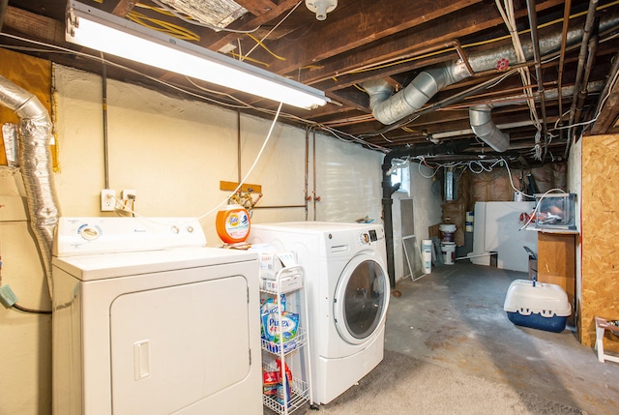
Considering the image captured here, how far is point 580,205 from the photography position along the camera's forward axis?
2.85 metres

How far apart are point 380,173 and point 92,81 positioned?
3808 millimetres

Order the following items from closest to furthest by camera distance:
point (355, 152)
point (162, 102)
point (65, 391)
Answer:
point (65, 391) < point (162, 102) < point (355, 152)

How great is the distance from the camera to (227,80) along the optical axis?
1.57 meters

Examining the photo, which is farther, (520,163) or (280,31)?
(520,163)

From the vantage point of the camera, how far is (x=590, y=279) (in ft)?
8.96

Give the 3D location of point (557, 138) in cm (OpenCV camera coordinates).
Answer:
(322, -89, 376)

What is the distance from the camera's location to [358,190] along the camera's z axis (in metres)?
4.11

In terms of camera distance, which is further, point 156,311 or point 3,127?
point 3,127

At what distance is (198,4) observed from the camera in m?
1.22

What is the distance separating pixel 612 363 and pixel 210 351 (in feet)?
10.9

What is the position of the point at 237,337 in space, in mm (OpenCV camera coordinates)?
(-361, 649, 1447)

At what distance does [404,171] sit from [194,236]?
4.45 meters

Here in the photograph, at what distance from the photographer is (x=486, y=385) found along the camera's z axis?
217cm

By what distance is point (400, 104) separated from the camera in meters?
2.10

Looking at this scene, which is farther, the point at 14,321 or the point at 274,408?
the point at 274,408

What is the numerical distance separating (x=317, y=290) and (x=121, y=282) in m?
1.17

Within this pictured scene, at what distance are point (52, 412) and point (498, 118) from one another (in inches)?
164

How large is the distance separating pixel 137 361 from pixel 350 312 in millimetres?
1384

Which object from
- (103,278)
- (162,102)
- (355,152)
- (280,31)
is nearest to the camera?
(103,278)

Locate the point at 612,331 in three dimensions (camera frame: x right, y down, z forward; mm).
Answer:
(2654, 1084, 2531)

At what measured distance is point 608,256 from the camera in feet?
8.76

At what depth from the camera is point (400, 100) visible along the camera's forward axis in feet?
6.82
